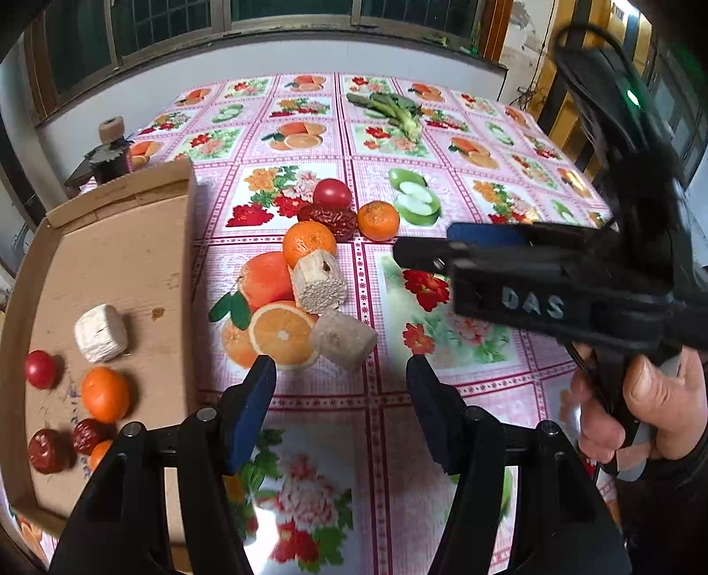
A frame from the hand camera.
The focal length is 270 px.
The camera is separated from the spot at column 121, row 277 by 17 cm.
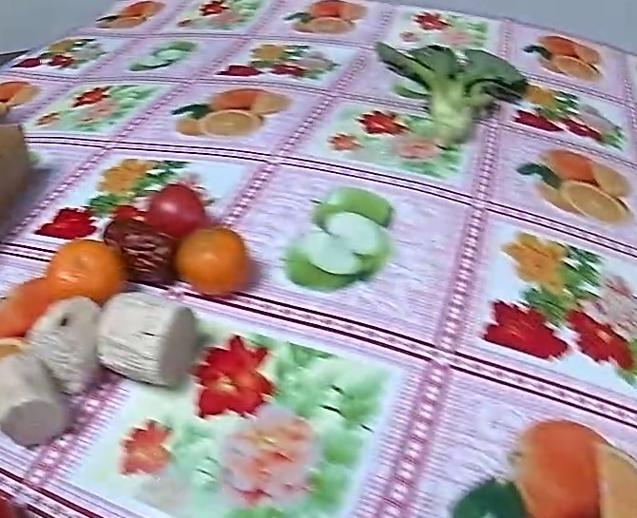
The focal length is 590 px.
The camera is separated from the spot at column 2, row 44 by 163 cm.
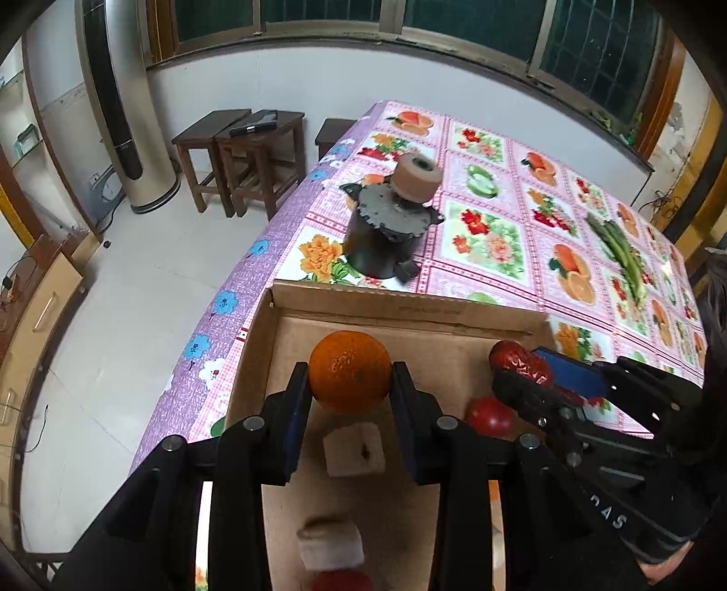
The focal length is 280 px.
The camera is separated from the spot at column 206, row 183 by 128 cm.
